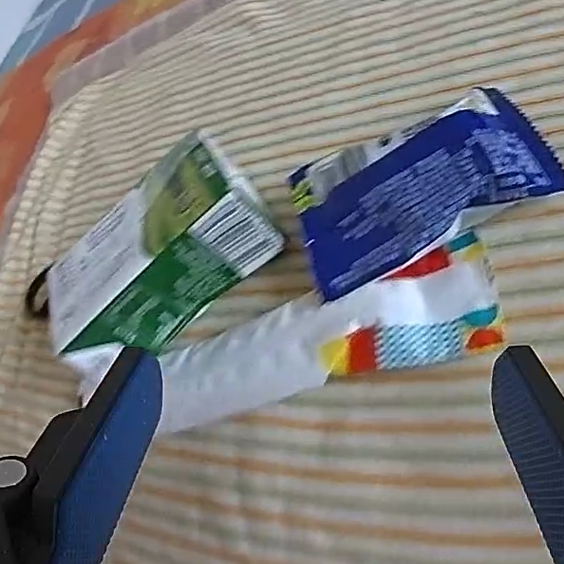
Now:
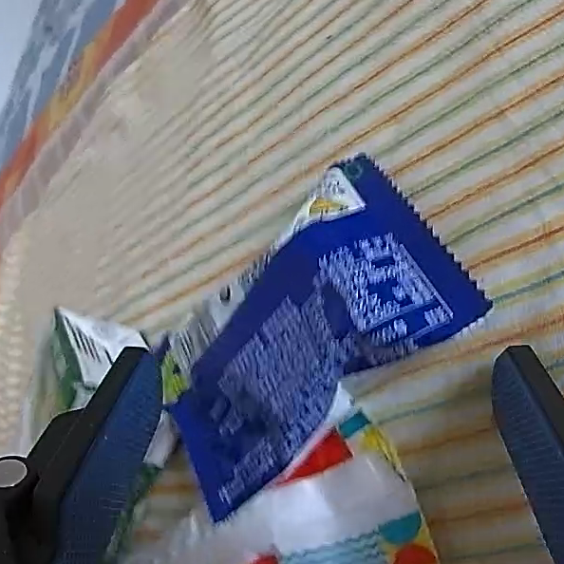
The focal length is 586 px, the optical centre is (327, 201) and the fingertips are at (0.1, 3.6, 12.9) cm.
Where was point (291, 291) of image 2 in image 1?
[446, 145]
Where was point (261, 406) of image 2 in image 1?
[400, 215]
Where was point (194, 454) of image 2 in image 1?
[315, 250]
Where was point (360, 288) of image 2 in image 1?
[498, 151]
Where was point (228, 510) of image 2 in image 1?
[339, 293]
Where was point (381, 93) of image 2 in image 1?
[512, 57]
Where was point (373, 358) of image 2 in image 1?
[494, 197]
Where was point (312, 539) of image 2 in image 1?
[407, 320]
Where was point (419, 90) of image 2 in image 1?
[540, 63]
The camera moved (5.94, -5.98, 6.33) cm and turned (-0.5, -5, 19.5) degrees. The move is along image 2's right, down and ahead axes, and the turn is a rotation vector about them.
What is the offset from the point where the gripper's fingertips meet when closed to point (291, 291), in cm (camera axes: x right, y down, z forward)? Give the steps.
Match in image 1: (446, 145)
Lens distortion: small
With the camera's turn undone = (446, 145) rotated by (0.5, 5, -19.5) degrees = (472, 93)
Shift in y = 93 - 291 = -198 px
Pixels from centre = 93 - 201 = -108 px
Depth = (focal length · move down - pixels from centre · move ahead) / shift = (586 · (-5.98) - (-108) · 6.33) / (-198) = (-3504.28 - (-683.64)) / (-198) = -2820.64 / (-198) = 14.2 cm
Right of the camera = (x - centre x) · depth / focal length = (291 - 327) · 14.2 / 586 = -0.9 cm
Down from the camera = (y - centre y) · depth / focal length = (291 - 201) · 14.2 / 586 = 2.2 cm
From the fingertips = (right, down, depth) - fingertips = (-0.9, 2.2, 14.2) - (0.1, 3.6, 12.9) = (-1.0, -1.4, 1.3) cm
Between the fingers? no
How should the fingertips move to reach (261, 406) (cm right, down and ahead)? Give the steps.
Match in image 1: (400, 215)
Lens distortion: small
With the camera's turn undone = (400, 215) rotated by (0.5, 5, -19.5) degrees = (451, 176)
Shift in y = 176 - 406 = -230 px
Pixels from centre = 176 - 201 = -25 px
Depth = (focal length · move down - pixels from centre · move ahead) / shift = (586 · (-5.98) - (-25) · 6.33) / (-230) = (-3504.28 - (-158.25)) / (-230) = -3346.03 / (-230) = 14.5 cm
Right of the camera ≈ -1.7 cm
Down from the camera ≈ 5.3 cm
From the fingertips = (right, down, depth) - fingertips = (-1.7, 5.3, 14.5) - (0.1, 3.6, 12.9) = (-1.8, 1.7, 1.6) cm
Between the fingers? no
